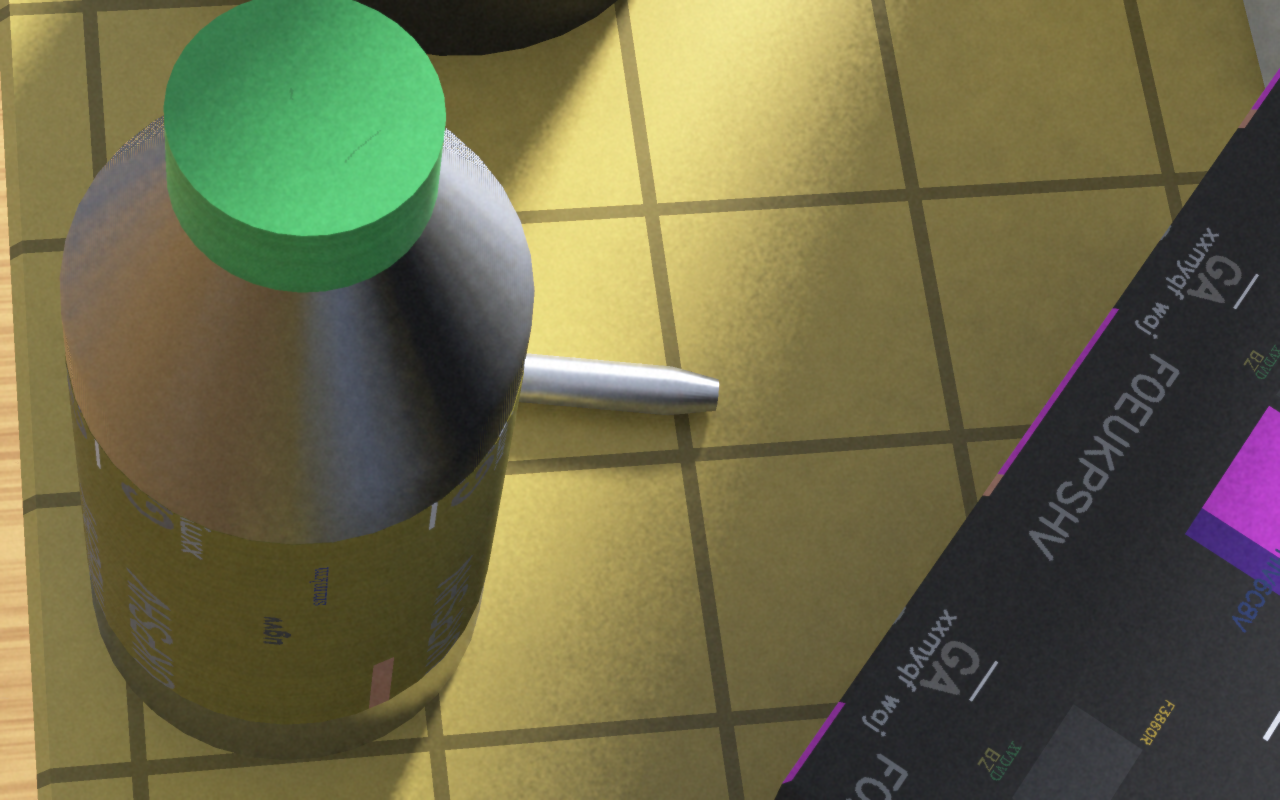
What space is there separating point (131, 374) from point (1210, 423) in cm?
14.1

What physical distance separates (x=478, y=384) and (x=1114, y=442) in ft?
0.295

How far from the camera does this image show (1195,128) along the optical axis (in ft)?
1.674

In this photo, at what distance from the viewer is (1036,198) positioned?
0.502 m

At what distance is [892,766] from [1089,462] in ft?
0.163

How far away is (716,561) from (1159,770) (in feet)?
0.309

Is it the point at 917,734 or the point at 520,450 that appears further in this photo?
the point at 520,450

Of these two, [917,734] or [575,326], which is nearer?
[917,734]

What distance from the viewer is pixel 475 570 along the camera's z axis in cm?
42.5

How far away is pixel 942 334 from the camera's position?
489 millimetres

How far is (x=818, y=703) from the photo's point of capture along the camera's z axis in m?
0.461

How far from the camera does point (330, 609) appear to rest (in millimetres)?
399

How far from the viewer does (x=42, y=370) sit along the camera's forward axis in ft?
1.542

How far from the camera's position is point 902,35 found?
1.679ft

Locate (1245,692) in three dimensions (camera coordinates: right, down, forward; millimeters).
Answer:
(75, 36, 400)

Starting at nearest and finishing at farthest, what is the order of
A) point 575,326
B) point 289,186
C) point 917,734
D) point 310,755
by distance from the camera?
1. point 289,186
2. point 917,734
3. point 310,755
4. point 575,326

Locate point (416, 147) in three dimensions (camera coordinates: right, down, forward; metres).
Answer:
(-0.024, -0.027, 0.343)
